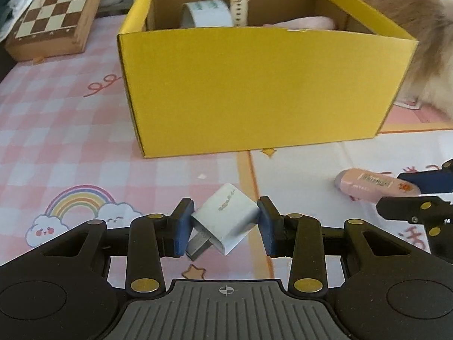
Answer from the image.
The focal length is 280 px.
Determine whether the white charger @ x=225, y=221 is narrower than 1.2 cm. No
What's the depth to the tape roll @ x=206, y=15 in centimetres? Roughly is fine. 29 cm
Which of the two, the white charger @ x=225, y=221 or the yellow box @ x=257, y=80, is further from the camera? The yellow box
